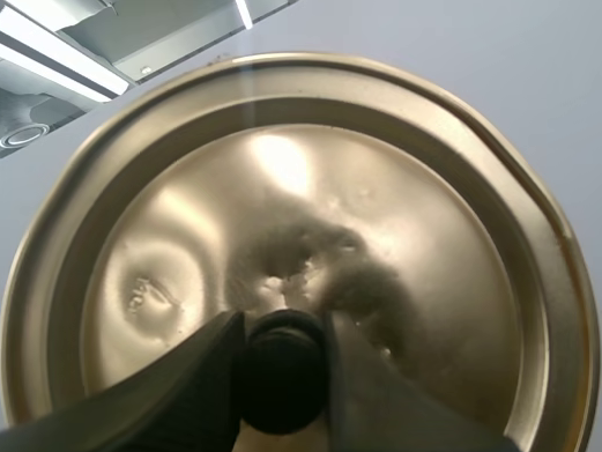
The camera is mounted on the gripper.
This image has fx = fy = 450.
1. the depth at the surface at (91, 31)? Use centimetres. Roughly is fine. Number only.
249
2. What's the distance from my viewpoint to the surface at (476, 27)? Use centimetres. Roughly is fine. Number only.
32
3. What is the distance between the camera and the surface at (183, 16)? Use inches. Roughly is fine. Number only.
110
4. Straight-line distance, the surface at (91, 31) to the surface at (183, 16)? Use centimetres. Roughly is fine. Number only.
56
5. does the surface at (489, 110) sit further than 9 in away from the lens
yep
